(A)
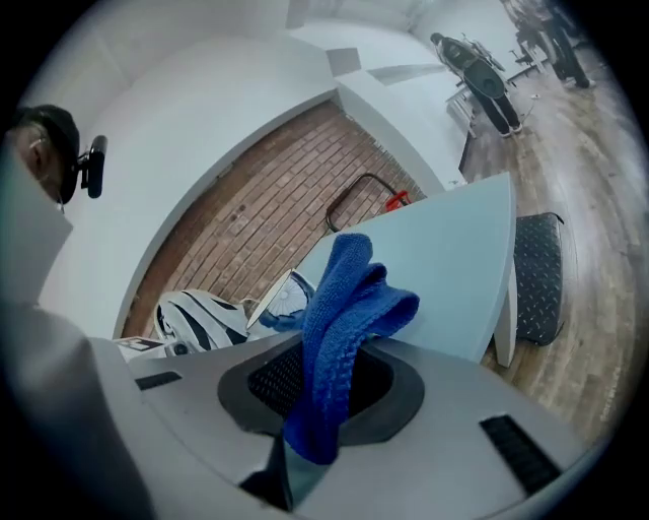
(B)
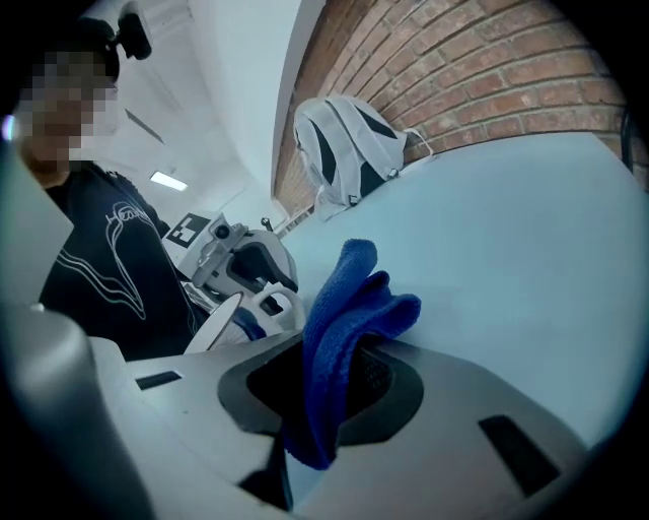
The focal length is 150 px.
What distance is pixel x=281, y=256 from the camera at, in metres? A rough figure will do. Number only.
0.16
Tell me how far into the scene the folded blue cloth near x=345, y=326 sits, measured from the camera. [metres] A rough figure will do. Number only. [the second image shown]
0.08
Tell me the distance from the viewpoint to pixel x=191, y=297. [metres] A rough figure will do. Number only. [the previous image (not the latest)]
0.51
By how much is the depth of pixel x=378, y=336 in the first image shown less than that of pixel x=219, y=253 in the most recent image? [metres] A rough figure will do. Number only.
0.08
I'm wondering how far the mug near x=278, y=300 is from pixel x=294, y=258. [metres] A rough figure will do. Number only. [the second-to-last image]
0.74
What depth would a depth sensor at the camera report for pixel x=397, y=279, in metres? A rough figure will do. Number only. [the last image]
0.16
